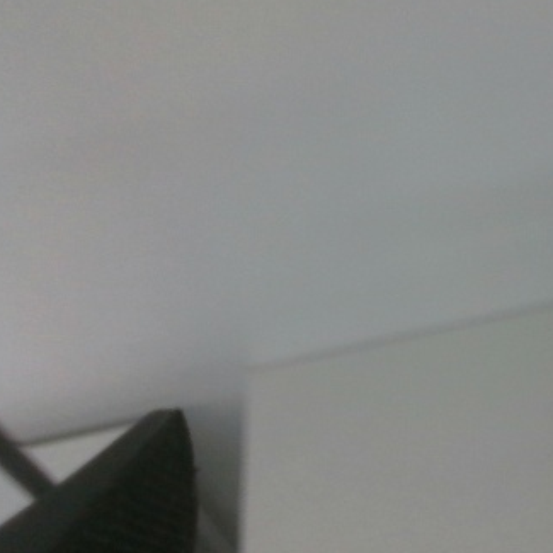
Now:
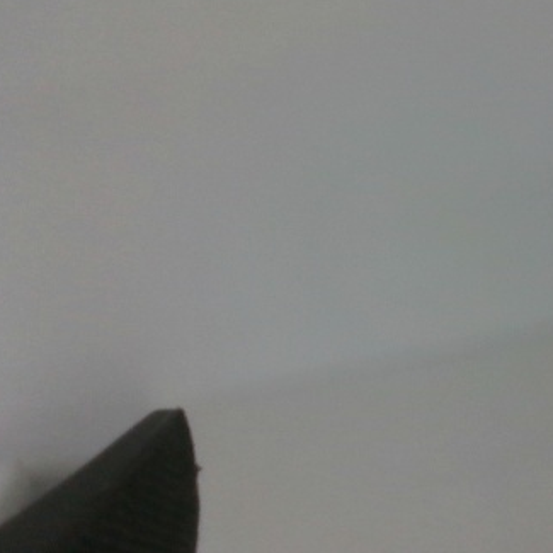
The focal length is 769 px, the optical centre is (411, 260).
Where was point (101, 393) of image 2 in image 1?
[199, 341]
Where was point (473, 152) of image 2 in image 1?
[545, 140]
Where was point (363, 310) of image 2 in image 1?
[432, 270]
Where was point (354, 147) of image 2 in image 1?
[427, 144]
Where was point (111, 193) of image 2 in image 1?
[193, 197]
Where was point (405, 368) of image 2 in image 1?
[469, 307]
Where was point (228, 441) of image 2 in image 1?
[318, 383]
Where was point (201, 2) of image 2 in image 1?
[268, 26]
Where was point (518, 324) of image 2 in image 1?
out of view
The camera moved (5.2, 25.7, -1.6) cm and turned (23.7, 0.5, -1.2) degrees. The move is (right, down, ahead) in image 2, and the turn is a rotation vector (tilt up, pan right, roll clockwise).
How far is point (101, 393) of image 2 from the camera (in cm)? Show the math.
In image 1: (199, 341)
Lens distortion: small
Corrected for the turn = (199, 341) rotated by (-23.7, -0.5, 1.2) degrees = (155, 694)
Parallax in y = 694 - 393 = 301 px
Pixels from centre = 694 - 260 = 434 px
Depth = (focal length · move down - pixels from centre · move ahead) / parallax = (769 · 25.7 - 434 · (-1.6)) / 301 = (19763.3 - (-694.4)) / 301 = 20457.7 / 301 = 68.0 cm
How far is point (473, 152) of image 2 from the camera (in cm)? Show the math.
In image 1: (545, 140)
Lens distortion: small
Corrected for the turn = (545, 140) rotated by (-23.7, -0.5, 1.2) degrees = (540, 466)
Parallax in y = 466 - 152 = 314 px
Pixels from centre = 466 - 260 = 206 px
Depth = (focal length · move down - pixels from centre · move ahead) / parallax = (769 · 25.7 - 206 · (-1.6)) / 314 = (19763.3 - (-329.6)) / 314 = 20092.9 / 314 = 64.0 cm
